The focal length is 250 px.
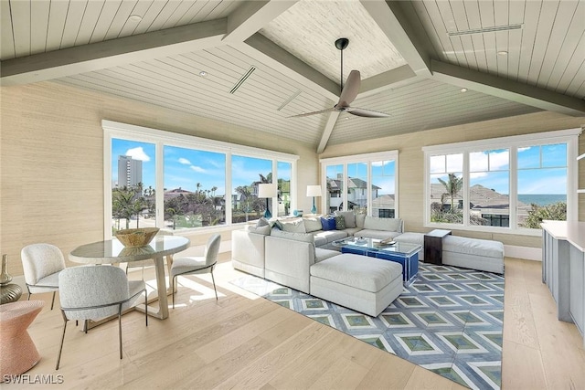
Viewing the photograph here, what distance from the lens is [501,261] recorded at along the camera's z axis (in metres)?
3.94

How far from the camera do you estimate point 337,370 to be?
1899mm

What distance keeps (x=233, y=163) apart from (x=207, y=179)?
801mm

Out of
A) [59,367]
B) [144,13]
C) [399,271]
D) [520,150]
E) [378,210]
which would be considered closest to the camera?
[59,367]

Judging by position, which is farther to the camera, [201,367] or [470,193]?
[470,193]

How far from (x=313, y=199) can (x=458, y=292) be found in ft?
17.3

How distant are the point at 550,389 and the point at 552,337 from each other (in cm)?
88

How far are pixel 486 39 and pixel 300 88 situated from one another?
310cm

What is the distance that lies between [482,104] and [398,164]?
6.94 feet

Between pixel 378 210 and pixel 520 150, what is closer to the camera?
pixel 520 150

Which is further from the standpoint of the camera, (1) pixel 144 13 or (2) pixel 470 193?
(2) pixel 470 193

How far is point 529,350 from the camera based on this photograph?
2111 mm

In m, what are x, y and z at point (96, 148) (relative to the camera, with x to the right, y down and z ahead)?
(-3.14, -0.75, 3.96)

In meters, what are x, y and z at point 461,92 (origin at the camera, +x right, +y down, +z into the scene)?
(3.31, -2.01, 4.85)

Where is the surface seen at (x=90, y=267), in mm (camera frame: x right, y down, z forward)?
(-1573, 561, 1922)

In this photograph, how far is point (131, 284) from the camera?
2373 millimetres

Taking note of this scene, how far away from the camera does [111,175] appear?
13.5 ft

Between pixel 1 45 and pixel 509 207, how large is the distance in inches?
317

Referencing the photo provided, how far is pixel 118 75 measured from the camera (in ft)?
12.5

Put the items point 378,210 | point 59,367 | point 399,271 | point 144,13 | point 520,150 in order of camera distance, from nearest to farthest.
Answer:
point 59,367 → point 144,13 → point 399,271 → point 520,150 → point 378,210

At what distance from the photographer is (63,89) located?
3.64 meters

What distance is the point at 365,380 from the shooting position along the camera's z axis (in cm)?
179

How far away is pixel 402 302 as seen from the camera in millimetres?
3023
